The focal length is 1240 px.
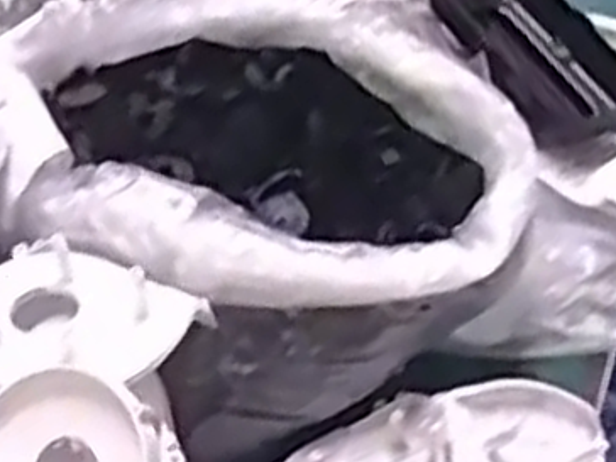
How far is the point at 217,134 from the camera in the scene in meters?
0.502

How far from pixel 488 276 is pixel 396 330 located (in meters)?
0.039

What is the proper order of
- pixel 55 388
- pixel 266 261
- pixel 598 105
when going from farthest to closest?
1. pixel 598 105
2. pixel 266 261
3. pixel 55 388

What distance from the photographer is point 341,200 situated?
49.3cm

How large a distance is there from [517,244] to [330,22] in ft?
0.370

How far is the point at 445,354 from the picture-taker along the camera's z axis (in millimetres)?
483

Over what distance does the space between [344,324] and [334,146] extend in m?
0.103

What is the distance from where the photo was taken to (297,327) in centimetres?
42.8

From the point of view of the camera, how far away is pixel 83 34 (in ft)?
1.653

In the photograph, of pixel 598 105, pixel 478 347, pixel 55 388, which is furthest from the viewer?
pixel 598 105

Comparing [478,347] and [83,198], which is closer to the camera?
[83,198]

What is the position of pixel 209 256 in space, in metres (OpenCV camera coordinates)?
(-0.033, 0.009, 0.416)

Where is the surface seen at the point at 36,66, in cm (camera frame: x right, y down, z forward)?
(-11.2, -6.8, 50.8)

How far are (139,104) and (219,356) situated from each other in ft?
0.392

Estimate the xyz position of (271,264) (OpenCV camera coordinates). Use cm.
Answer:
(-1.2, 1.1, 41.8)

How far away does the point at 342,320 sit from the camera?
428mm

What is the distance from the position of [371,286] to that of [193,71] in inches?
5.26

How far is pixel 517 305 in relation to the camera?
1.605 feet

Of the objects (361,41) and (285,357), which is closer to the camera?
(285,357)

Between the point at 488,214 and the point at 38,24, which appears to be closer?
the point at 488,214

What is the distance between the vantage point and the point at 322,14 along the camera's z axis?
0.485 metres

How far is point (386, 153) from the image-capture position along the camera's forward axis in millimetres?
503

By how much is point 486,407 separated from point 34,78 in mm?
226
